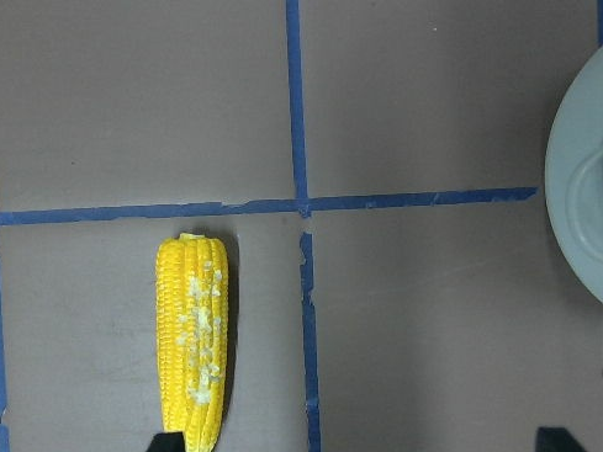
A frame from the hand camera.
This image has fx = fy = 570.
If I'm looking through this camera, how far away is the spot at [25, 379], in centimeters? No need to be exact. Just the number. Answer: 44
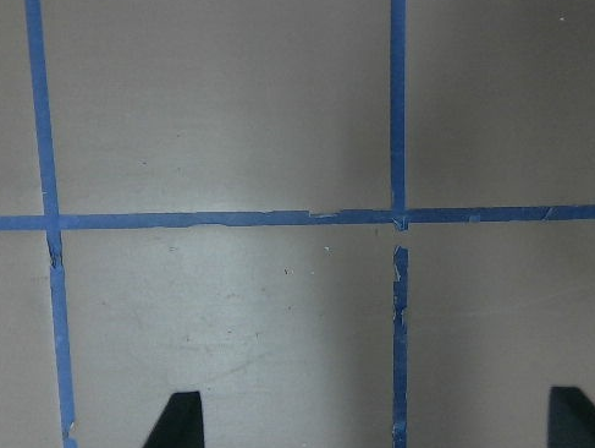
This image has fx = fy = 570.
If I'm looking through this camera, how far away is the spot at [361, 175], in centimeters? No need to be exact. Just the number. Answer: 38
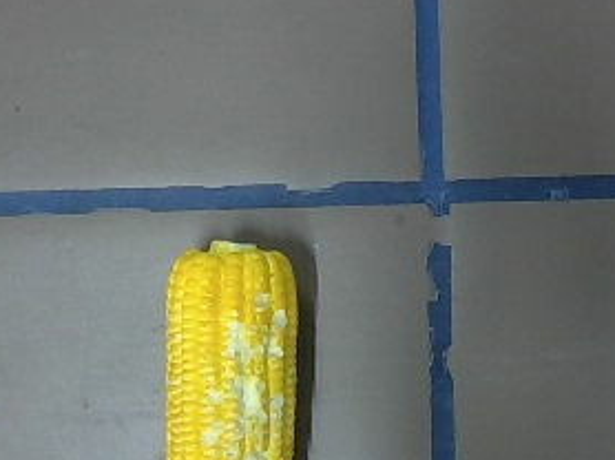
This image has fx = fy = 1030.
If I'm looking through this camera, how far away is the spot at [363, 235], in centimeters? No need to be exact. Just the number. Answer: 43
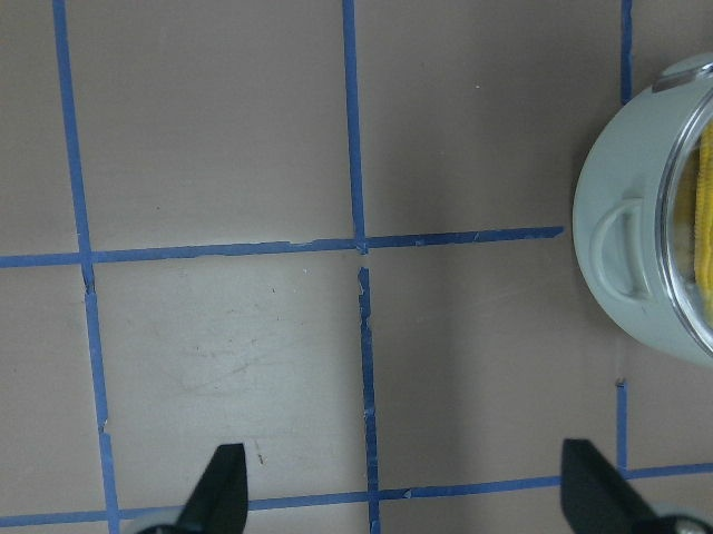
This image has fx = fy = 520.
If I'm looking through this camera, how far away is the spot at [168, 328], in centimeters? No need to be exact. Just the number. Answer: 45
